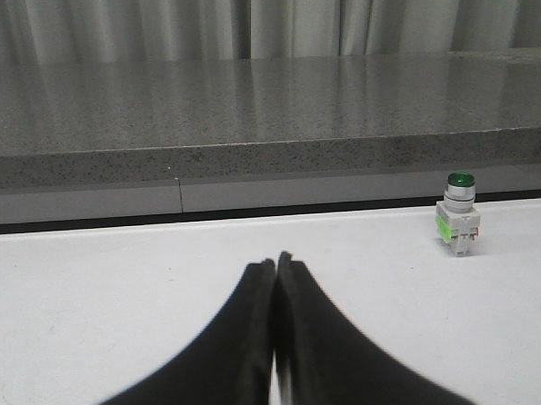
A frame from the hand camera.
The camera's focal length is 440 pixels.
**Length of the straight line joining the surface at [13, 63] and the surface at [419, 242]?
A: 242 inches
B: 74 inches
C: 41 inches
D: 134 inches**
C

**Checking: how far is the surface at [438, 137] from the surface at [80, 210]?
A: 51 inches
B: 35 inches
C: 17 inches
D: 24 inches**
C

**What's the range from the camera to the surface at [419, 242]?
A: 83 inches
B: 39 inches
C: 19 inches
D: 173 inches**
C

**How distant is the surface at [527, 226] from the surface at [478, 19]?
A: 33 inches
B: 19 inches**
A

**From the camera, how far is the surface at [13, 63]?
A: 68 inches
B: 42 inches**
B

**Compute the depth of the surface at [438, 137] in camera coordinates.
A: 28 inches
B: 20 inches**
B

